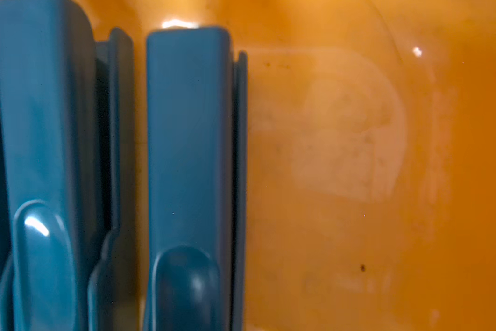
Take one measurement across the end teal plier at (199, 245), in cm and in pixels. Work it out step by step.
Physical size ≈ 2.3 cm
Edges: (149, 245), (236, 246)
Size in the image = √((236 − 149)² + (246 − 245)²) = 87 px
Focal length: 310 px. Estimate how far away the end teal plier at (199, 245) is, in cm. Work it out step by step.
Depth = focal length × physical size ÷ size in the image = 310 × 2.3 ÷ 87 = 8.2 cm
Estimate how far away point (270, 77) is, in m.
0.100
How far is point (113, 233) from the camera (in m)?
0.093
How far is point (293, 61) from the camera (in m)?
0.098
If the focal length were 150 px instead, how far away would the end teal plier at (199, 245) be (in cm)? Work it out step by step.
Depth = focal length × physical size ÷ size in the image = 150 × 2.3 ÷ 87 = 4.0 cm
